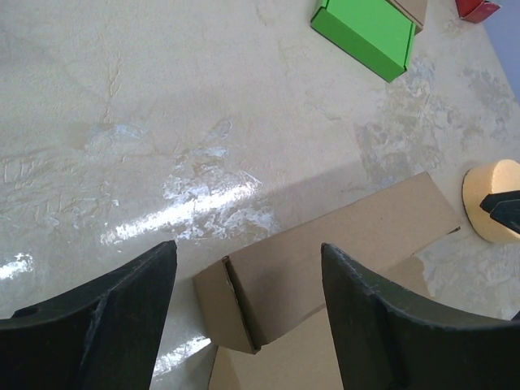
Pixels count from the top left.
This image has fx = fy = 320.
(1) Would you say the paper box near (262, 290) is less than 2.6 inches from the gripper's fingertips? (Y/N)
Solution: Y
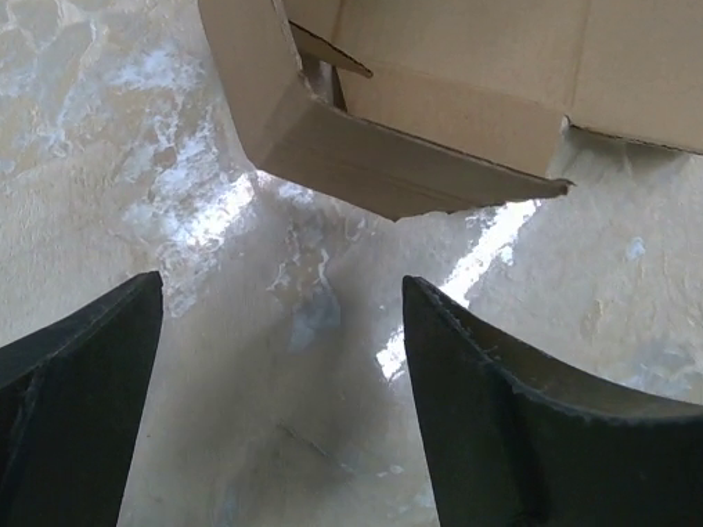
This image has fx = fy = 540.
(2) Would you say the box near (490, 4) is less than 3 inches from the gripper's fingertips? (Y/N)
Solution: N
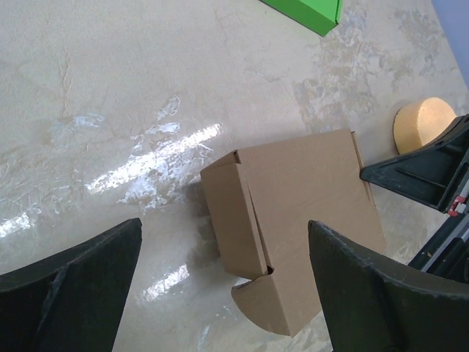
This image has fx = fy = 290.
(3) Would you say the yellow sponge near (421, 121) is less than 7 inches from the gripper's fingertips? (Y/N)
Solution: N
